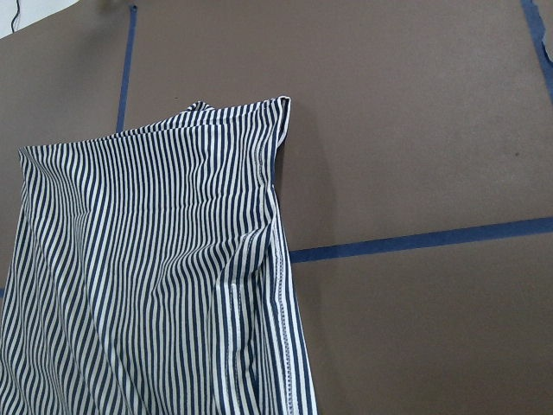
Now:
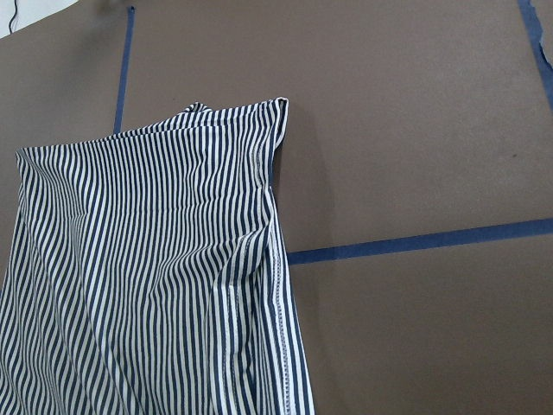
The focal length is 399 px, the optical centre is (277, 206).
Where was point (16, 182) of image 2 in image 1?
[19, 181]
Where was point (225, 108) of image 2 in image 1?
[227, 107]
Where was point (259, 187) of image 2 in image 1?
[262, 185]
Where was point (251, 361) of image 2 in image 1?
[254, 359]
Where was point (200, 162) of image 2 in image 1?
[203, 160]
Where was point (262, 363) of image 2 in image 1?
[264, 361]
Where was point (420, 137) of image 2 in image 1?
[422, 135]
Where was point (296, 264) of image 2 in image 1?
[299, 262]
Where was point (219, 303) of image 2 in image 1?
[222, 301]
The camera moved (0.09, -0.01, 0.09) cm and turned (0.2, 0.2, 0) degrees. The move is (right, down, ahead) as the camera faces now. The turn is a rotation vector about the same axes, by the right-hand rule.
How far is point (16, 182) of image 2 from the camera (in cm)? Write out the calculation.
Same point in image 1: (19, 181)
Lens distortion: small
Corrected for the turn = (19, 181) rotated by (-0.2, -0.2, 0) degrees = (17, 182)
Disparity in x = 17 − 16 = 1 px, too small to triangulate
Estimated depth ≈ 48.8 cm
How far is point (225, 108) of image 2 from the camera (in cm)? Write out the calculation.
Same point in image 1: (227, 107)
Lens distortion: small
Corrected for the turn = (227, 107) rotated by (-0.2, -0.2, 0) degrees = (226, 108)
Disparity in x = 226 − 225 = 1 px, too small to triangulate
Estimated depth ≈ 39.5 cm
